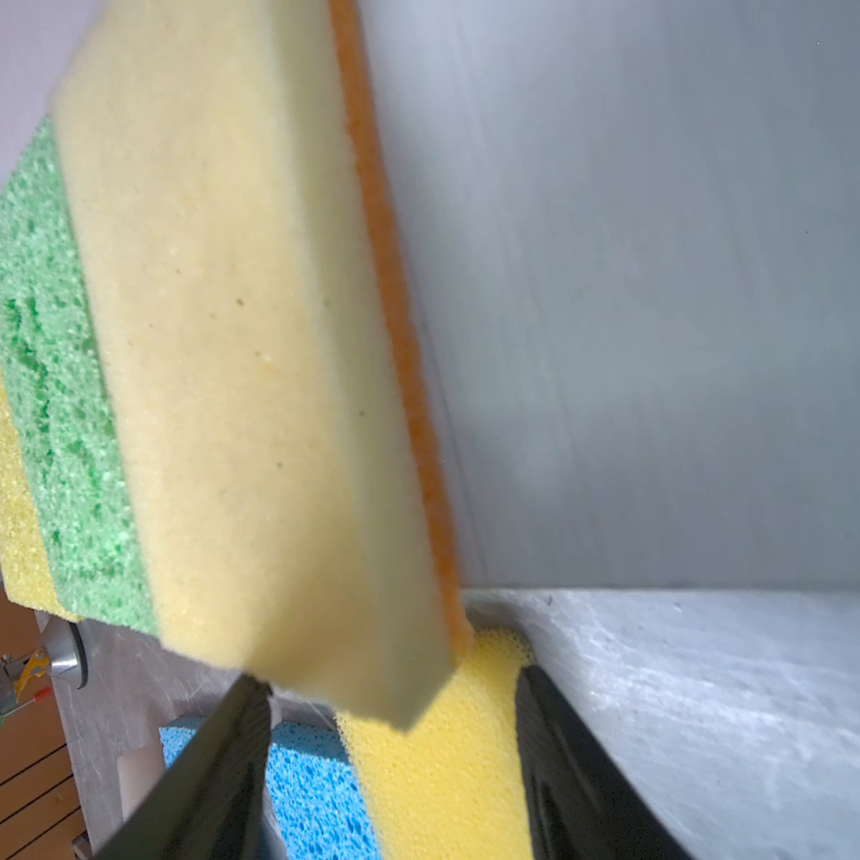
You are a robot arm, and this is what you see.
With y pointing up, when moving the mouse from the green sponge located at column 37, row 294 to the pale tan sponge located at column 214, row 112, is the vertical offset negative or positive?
positive
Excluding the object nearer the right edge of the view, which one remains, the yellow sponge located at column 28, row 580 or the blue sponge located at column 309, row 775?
the yellow sponge
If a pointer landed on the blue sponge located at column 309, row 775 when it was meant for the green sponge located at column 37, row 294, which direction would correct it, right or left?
left
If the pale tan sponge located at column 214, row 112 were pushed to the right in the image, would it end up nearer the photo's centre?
yes
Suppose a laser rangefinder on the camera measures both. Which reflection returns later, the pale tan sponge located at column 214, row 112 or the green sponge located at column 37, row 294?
the green sponge
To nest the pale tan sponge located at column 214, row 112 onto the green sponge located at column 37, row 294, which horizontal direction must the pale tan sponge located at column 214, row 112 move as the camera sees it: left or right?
left
